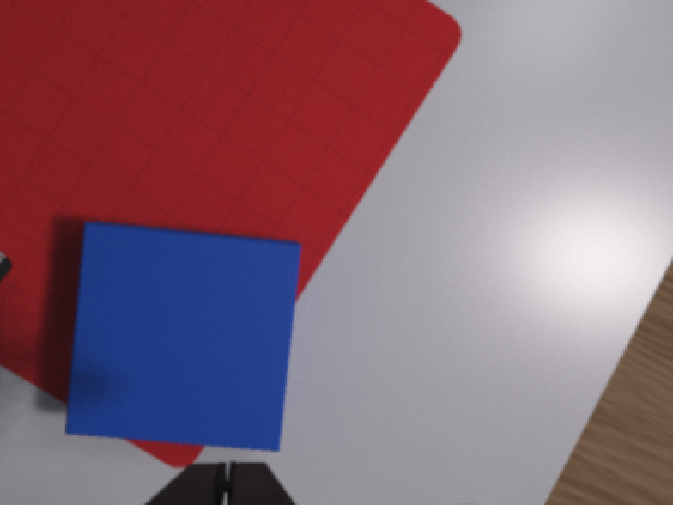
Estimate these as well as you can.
Determine whether the surface at (658,143) or the box at (182,335) is closer to the camera.
the box at (182,335)
What is the distance between the camera and the surface at (428,42)? No need to be exact.
around 246 mm
Straight-line distance, the surface at (395,109) to the box at (182,335)? No need to be exact.
around 115 mm
Less than 100 mm from the camera: is that where the surface at (457,272) is?
no
How far off is the surface at (605,380) from the surface at (658,143)? No need to be exact.
around 94 mm
How far off is the surface at (392,311) from the surface at (402,354)? No need to be exact.
around 17 mm
